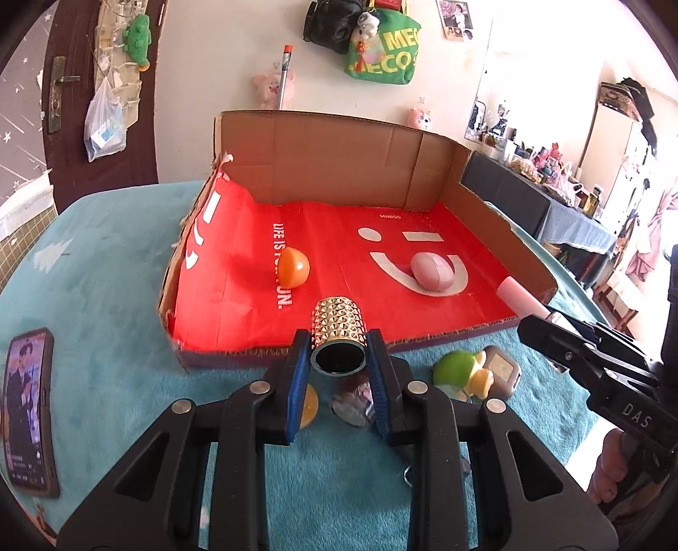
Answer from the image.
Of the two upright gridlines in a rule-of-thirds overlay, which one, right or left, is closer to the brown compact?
right
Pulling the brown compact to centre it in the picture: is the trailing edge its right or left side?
right
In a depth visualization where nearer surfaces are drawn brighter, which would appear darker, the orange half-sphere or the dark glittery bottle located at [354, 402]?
the orange half-sphere
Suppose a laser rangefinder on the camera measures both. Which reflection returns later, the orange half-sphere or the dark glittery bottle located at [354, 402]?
the orange half-sphere
